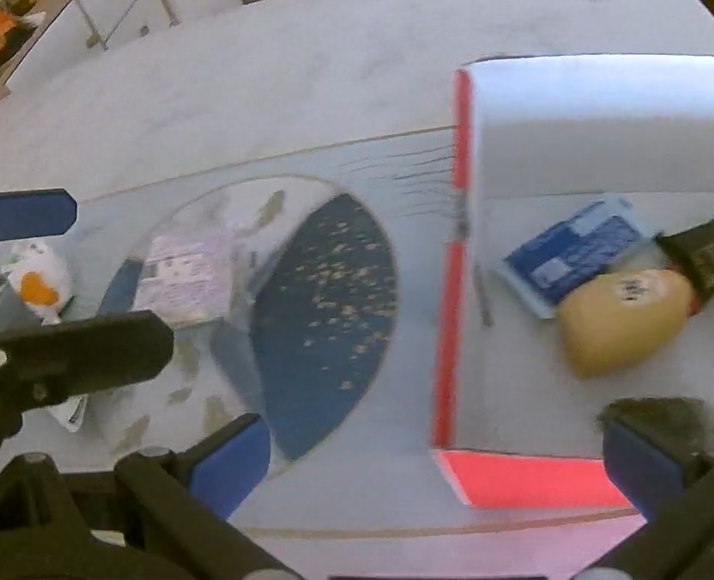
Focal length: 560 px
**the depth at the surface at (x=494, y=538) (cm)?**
Close to 25.4 cm.

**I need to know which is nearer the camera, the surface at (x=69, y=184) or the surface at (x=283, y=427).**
That's the surface at (x=283, y=427).

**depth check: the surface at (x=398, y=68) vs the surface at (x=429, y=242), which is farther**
It would be the surface at (x=398, y=68).

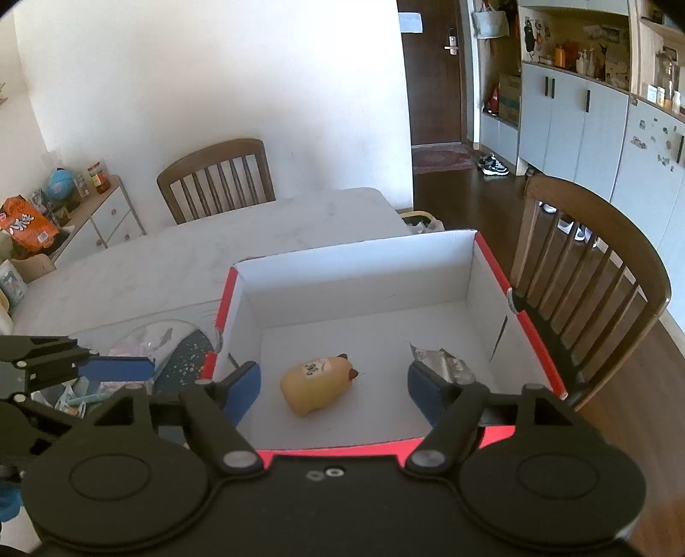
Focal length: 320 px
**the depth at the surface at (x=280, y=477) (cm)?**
Close to 5.2 cm.

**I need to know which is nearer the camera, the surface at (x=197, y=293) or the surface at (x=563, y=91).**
That's the surface at (x=197, y=293).

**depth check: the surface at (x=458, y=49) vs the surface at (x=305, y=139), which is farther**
It would be the surface at (x=458, y=49).

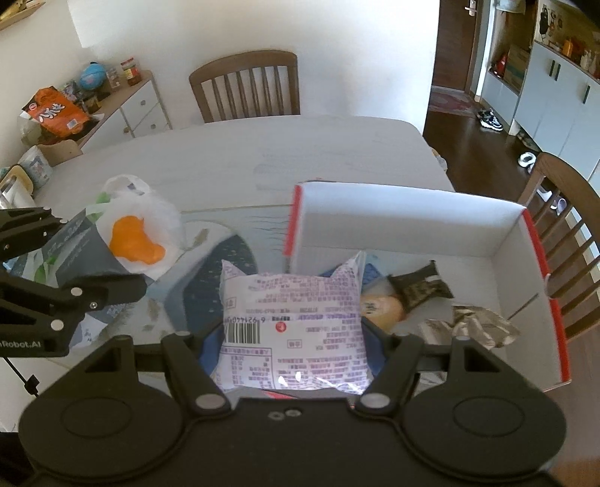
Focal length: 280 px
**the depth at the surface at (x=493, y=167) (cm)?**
Close to 155.7 cm.

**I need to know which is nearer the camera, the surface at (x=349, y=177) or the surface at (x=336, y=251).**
That's the surface at (x=336, y=251).

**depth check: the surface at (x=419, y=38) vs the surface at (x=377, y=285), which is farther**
It would be the surface at (x=419, y=38).

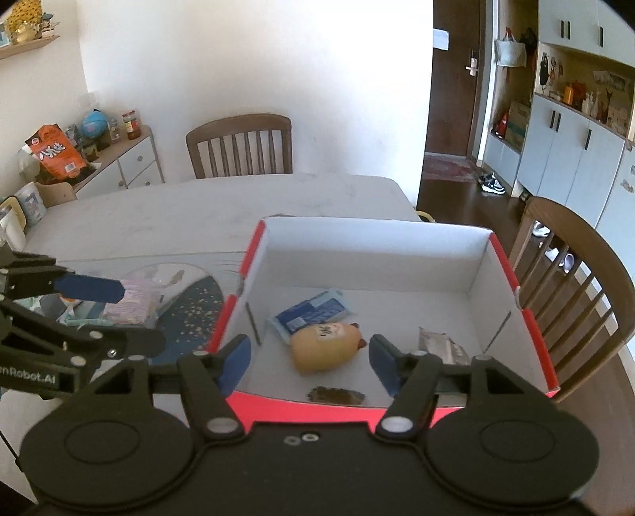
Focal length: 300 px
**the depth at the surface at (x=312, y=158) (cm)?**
Close to 128.3 cm.

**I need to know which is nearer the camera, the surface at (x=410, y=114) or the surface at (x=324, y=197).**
That's the surface at (x=324, y=197).

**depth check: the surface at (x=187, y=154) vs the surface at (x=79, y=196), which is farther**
It would be the surface at (x=187, y=154).

